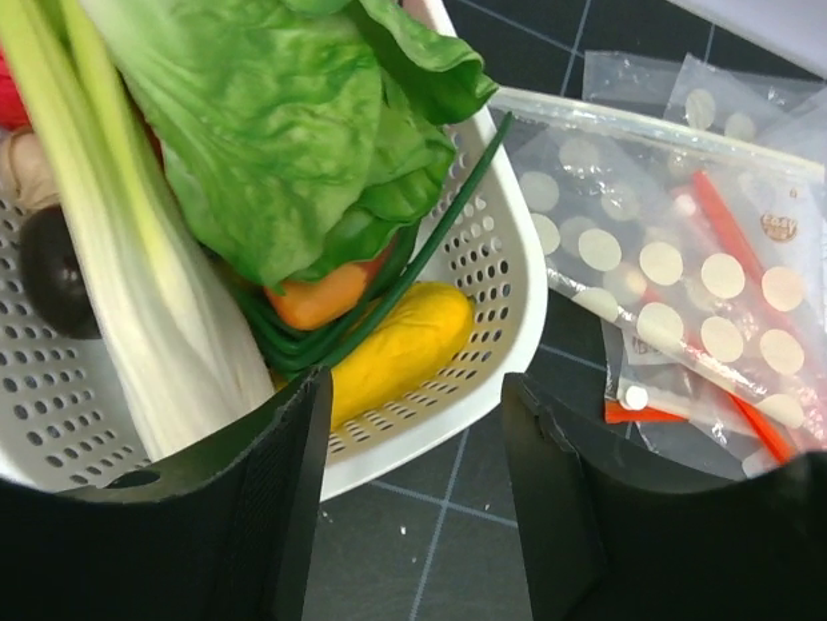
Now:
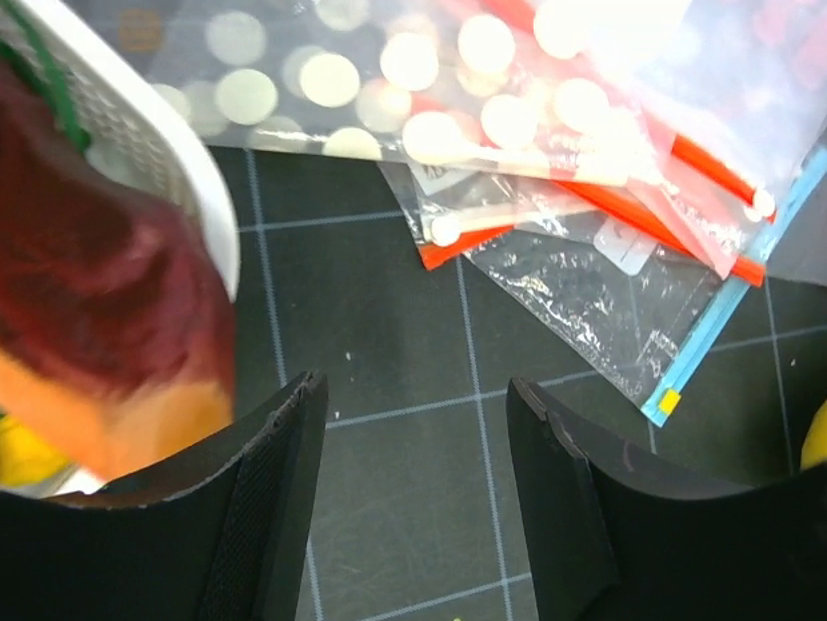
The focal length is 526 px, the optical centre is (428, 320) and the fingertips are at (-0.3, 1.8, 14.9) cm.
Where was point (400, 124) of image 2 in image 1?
[637, 303]
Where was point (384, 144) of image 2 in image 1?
[623, 312]
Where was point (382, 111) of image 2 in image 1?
[624, 287]
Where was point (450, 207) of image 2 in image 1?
[641, 381]
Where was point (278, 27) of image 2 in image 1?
[567, 196]
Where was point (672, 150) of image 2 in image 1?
out of view
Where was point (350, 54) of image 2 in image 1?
[617, 237]
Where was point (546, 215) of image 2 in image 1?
[716, 423]
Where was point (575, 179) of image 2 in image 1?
[754, 406]
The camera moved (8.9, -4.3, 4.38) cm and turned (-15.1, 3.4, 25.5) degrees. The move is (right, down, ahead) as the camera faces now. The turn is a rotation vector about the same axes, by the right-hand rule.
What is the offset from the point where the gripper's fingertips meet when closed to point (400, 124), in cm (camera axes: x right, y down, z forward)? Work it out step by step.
In image 1: (637, 303)
Lens distortion: small
Corrected for the turn = (637, 303) rotated by (15.1, -3.4, -25.5) degrees = (555, 78)
Parallax in x = 555 - 400 = 155 px
Pixels from centre = 555 - 428 = 127 px
Depth = (focal length * move right - pixels from centre * move ahead) / parallax = (526 * 8.9 - 127 * 4.38) / 155 = (4681.4 - 556.26) / 155 = 4125.14 / 155 = 26.6 cm
Right of the camera = (x - centre x) * depth / focal length = (400 - 428) * 26.6 / 526 = -1.4 cm
Down from the camera = (y - centre y) * depth / focal length = (124 - 320) * 26.6 / 526 = -9.9 cm
Offset = (right, down, depth) - fingertips = (-1.4, -9.9, 26.6) - (-0.3, 1.8, 14.9) = (-1.1, -11.7, 11.7) cm
Is that point where the fingertips would close? no
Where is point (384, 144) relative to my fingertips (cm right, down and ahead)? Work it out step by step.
In image 1: (623, 312)
Lens distortion: small
Corrected for the turn = (623, 312) rotated by (15.1, -3.4, -25.5) degrees = (545, 94)
Parallax in x = 545 - 384 = 161 px
Pixels from centre = 545 - 428 = 117 px
Depth = (focal length * move right - pixels from centre * move ahead) / parallax = (526 * 8.9 - 117 * 4.38) / 161 = (4681.4 - 512.46) / 161 = 4168.94 / 161 = 25.9 cm
Right of the camera = (x - centre x) * depth / focal length = (384 - 428) * 25.9 / 526 = -2.2 cm
Down from the camera = (y - centre y) * depth / focal length = (144 - 320) * 25.9 / 526 = -8.7 cm
Offset = (right, down, depth) - fingertips = (-2.2, -8.7, 25.9) - (-0.3, 1.8, 14.9) = (-1.9, -10.5, 11.0) cm
Is that point where the fingertips would close? no
